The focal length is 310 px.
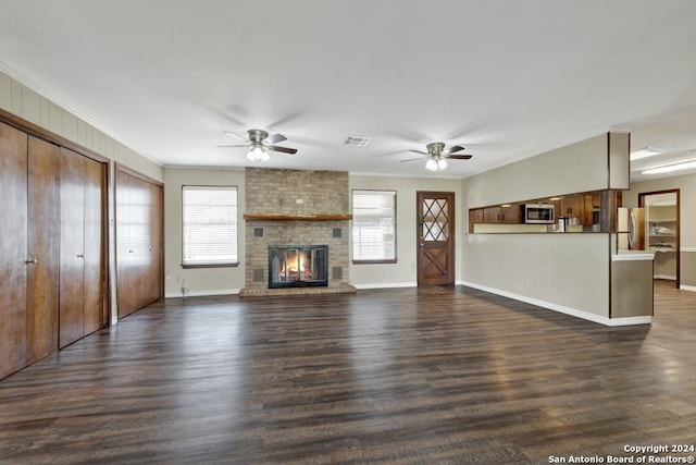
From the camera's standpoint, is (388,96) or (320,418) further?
(388,96)

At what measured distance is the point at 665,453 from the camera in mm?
1805

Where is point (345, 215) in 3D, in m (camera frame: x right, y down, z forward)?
(-0.06, -0.39, 6.89)

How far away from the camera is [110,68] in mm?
2646

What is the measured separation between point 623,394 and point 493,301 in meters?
3.45

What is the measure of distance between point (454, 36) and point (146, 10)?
6.75 feet

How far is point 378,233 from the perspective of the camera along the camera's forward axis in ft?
24.5

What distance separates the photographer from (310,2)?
1.91 metres

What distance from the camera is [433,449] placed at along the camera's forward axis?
1833 mm

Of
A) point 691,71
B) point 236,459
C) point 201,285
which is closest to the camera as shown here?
point 236,459

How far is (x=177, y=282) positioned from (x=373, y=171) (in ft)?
15.8

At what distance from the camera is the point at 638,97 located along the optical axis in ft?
10.6

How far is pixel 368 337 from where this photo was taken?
3.82 m

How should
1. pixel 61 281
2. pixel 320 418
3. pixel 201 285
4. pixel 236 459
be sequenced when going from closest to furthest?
pixel 236 459, pixel 320 418, pixel 61 281, pixel 201 285

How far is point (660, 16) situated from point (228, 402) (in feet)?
13.1

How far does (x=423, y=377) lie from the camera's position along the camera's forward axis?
274cm

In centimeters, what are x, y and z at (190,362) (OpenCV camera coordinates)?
(-156, 129, 309)

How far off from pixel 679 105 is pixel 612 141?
2.67 ft

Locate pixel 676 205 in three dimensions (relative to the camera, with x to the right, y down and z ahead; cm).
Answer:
(773, -64, 730)

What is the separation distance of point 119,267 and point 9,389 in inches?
89.4

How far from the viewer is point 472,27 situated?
7.02 feet

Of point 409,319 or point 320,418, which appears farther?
point 409,319
